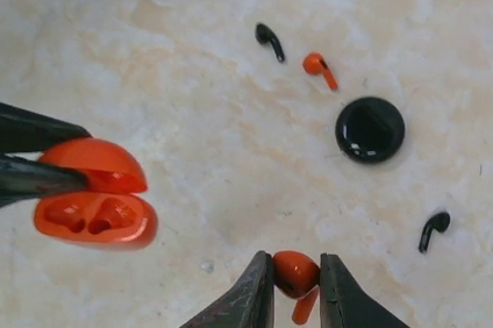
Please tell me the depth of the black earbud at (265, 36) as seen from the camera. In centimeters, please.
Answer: Approximately 33.9 centimeters
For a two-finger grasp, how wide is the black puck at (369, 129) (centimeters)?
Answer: Approximately 4.8 centimeters
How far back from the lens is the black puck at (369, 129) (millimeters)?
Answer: Approximately 314 millimeters
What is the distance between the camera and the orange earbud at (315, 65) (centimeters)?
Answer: Approximately 33.3 centimeters
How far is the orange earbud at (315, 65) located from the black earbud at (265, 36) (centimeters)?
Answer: Approximately 4.4 centimeters
